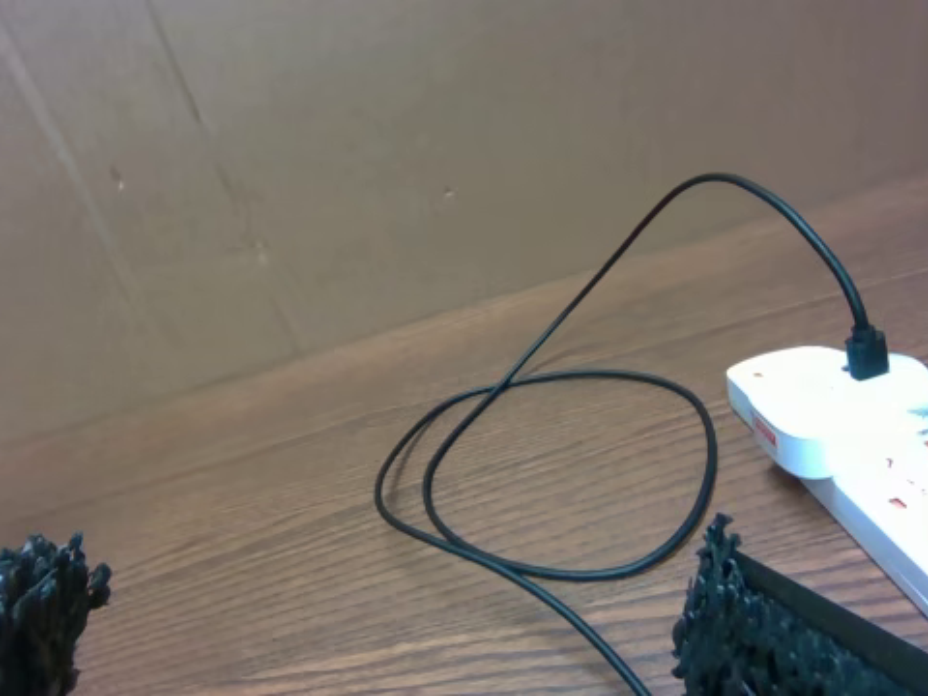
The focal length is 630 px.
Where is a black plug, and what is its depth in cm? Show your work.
Location: (867, 345)
Endpoints: (864, 328), (870, 376)
Apparent size = √((870 - 864)² + (376 - 328)²) = 48 px
Real size ≈ 2.1 cm
Distance = focal length · real size / apparent size = 630 · 2.1 / 48 = 27.6 cm
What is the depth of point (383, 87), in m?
0.549
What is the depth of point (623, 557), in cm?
30.2
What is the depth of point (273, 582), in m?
0.373
